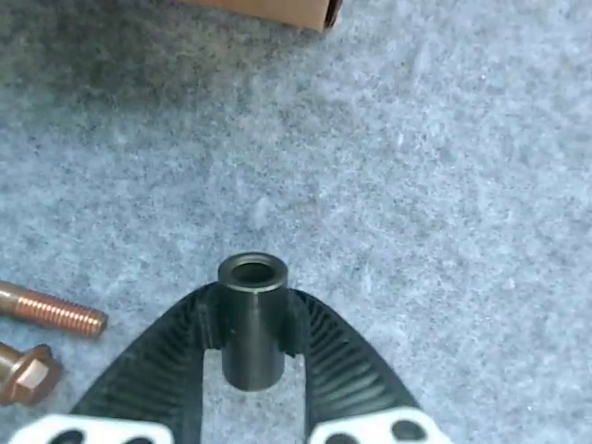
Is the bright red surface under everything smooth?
The surface isn't red, it's a speckled blue-grey with a felt-like look.
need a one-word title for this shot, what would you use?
Grasp
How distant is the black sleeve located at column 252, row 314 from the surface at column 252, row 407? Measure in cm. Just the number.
6
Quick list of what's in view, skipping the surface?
dark metal sleeve, two coppery bolts, cardboard box edge, gripper fingers
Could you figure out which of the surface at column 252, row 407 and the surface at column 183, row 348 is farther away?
surface at column 252, row 407
